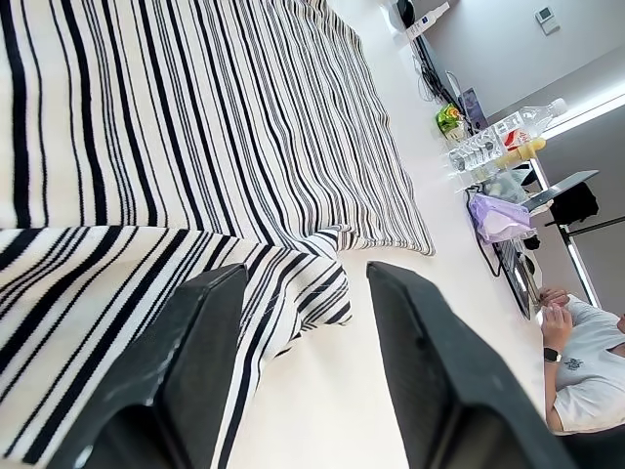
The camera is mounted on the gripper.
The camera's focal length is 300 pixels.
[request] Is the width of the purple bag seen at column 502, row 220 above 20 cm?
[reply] No
